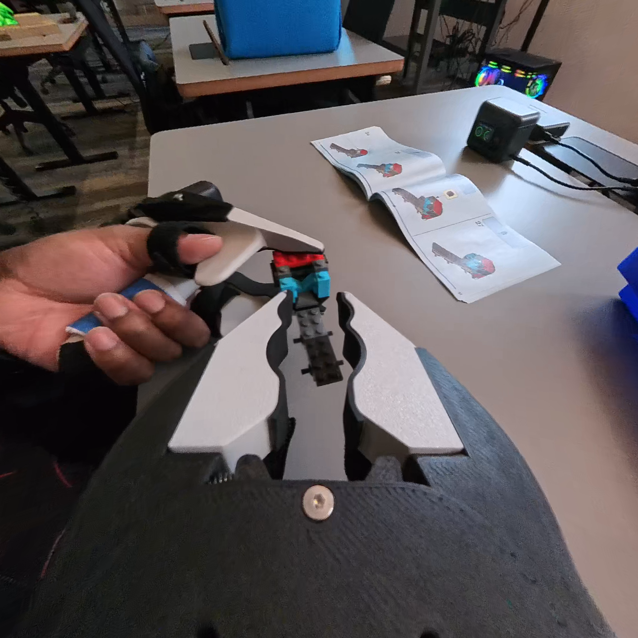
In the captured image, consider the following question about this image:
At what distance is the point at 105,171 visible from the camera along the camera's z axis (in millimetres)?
2025

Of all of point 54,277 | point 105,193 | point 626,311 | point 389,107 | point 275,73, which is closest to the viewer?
point 54,277

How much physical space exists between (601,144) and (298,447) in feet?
2.145

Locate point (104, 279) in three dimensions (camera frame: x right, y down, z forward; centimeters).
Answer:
(-13.0, -2.4, 16.2)

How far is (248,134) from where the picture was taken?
1.564 feet

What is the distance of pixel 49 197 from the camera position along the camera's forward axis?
5.991ft

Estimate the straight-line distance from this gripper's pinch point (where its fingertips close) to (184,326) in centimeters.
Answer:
9.2

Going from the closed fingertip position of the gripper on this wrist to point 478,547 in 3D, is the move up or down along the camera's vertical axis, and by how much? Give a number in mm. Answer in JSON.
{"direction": "down", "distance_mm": 54}

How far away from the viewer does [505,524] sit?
0.052 metres

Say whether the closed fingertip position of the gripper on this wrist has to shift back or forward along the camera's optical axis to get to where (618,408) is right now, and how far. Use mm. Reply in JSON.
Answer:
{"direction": "forward", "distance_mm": 46}

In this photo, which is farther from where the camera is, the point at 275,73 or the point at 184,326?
the point at 275,73

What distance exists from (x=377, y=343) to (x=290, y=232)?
10.1 centimetres

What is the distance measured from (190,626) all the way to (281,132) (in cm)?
58.1

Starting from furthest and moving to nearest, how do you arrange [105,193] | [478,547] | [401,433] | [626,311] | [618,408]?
[105,193] → [626,311] → [618,408] → [401,433] → [478,547]

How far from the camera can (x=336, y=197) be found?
36.1 centimetres

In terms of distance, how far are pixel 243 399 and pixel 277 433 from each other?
0.044 feet

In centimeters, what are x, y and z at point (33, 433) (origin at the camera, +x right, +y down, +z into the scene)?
(-20.3, 8.1, 19.0)

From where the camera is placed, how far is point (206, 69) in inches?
33.99

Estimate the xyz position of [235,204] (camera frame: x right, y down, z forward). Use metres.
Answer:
(-0.110, -0.152, 0.354)

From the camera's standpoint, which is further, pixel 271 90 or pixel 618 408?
pixel 271 90

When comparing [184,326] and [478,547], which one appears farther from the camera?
[184,326]

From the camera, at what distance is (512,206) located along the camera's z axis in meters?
0.343

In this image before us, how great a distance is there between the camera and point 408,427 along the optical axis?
69 millimetres

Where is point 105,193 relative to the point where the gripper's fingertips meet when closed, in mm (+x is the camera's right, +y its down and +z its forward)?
(-1474, -848, 1694)

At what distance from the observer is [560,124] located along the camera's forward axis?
0.436m

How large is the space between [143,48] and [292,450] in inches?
71.94

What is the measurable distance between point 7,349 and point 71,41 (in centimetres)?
275.6
